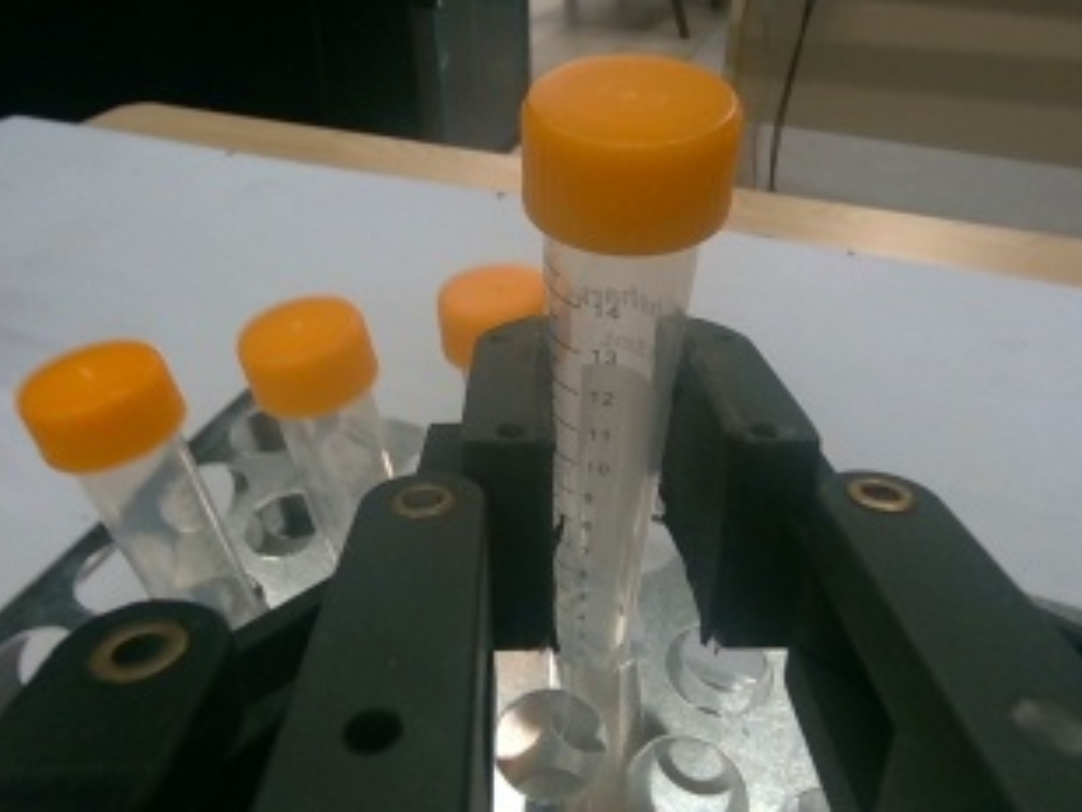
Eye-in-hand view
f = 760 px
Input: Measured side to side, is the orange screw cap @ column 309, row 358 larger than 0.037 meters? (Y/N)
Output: N
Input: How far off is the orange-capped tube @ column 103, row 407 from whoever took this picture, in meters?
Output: I'd estimate 0.110 meters.
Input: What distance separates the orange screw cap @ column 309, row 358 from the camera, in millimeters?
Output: Estimated at 118 millimeters.
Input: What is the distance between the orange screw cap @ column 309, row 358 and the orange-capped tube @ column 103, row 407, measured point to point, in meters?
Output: 0.030 meters or so.
